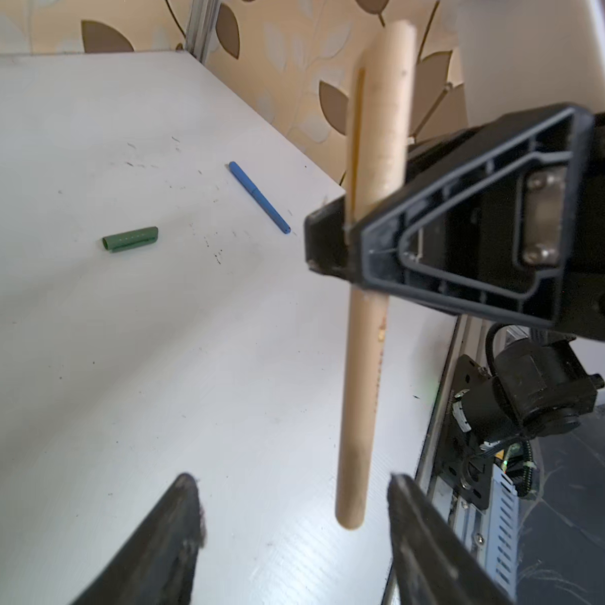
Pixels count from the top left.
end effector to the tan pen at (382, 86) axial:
36 mm
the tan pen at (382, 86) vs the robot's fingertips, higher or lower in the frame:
Higher
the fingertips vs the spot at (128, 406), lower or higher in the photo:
Lower
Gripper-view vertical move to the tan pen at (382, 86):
Up
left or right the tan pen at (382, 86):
Right
